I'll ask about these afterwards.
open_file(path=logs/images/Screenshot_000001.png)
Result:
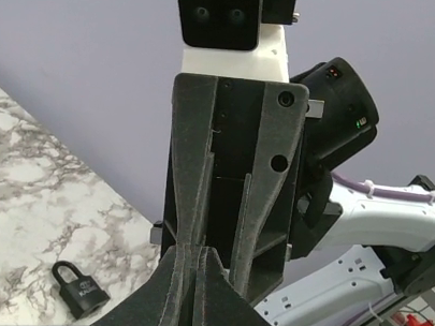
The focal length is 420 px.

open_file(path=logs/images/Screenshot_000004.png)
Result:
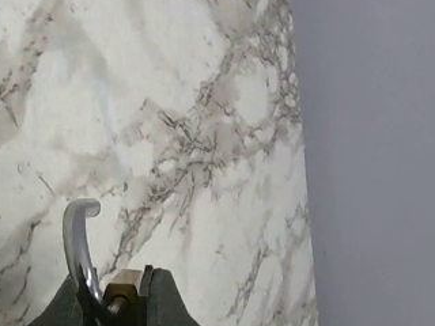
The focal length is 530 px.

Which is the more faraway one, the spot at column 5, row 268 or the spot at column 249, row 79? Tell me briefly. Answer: The spot at column 249, row 79, by depth.
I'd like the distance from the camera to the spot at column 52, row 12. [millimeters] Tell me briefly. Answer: I'd estimate 197 mm.
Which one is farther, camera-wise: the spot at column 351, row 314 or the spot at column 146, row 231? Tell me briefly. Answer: the spot at column 351, row 314
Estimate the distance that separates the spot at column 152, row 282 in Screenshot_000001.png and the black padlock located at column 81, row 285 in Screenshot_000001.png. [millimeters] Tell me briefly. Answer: The distance is about 517 mm.
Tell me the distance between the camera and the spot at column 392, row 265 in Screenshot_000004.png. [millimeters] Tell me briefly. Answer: I'd estimate 617 mm.
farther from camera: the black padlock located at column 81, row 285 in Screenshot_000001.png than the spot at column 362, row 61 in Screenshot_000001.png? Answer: nope
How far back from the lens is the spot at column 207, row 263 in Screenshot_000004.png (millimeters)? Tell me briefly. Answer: 330 mm, roughly.
